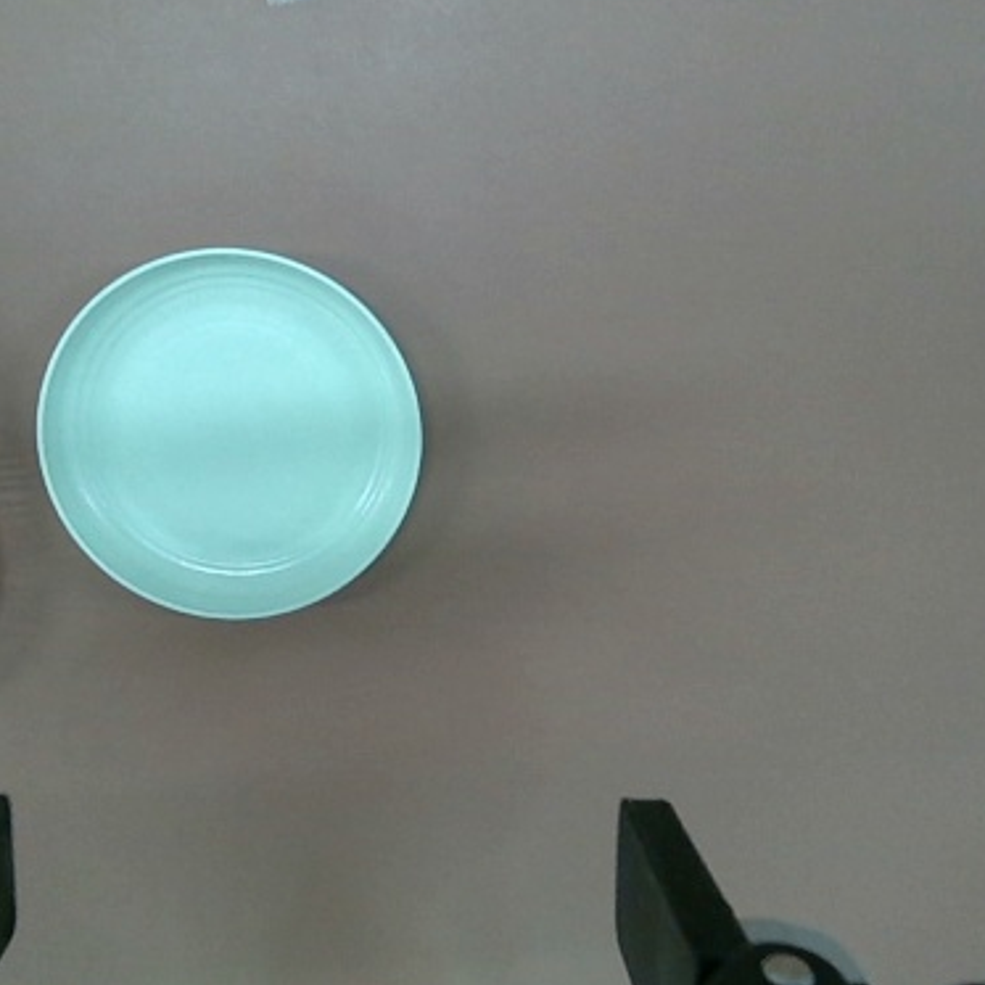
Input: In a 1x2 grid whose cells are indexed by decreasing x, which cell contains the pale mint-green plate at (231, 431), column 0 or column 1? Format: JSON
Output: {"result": "column 1"}
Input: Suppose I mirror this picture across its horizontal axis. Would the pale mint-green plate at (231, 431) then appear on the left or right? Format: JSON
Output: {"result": "left"}
